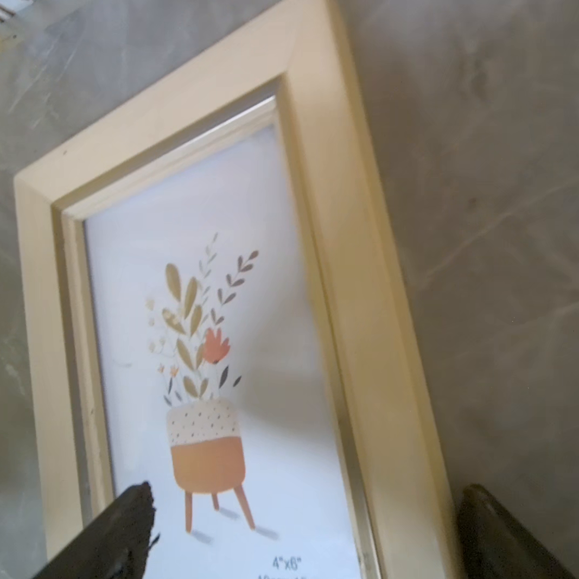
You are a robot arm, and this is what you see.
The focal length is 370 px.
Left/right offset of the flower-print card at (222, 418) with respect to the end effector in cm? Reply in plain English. Roughly 2.5 cm to the left for the flower-print card at (222, 418).
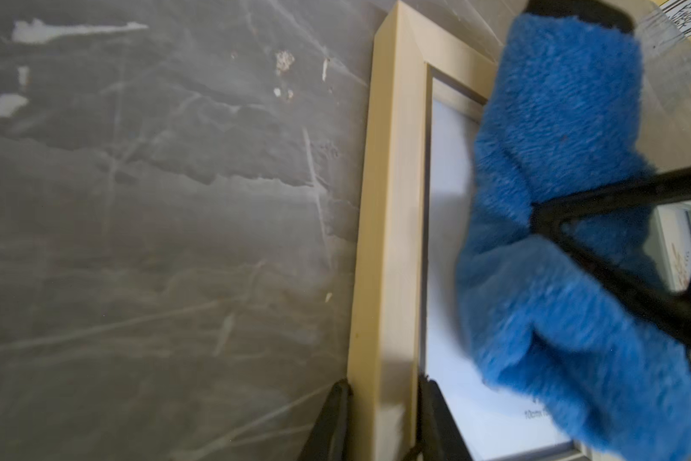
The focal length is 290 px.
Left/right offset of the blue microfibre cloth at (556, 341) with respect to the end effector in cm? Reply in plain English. Roughly 5.9 cm to the right for the blue microfibre cloth.
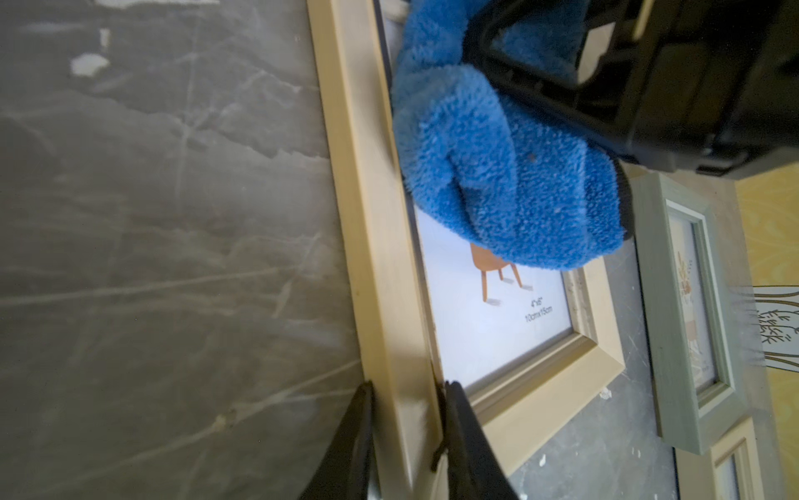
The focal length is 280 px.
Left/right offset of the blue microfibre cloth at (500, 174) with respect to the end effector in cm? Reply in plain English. Roughly 3.4 cm to the right for the blue microfibre cloth.
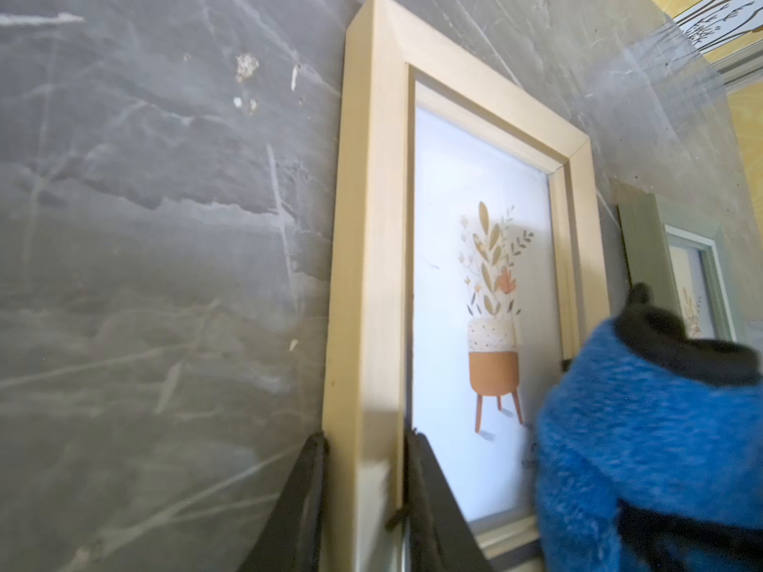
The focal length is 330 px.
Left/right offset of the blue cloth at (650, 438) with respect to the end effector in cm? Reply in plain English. Roughly 8.1 cm to the right for the blue cloth.
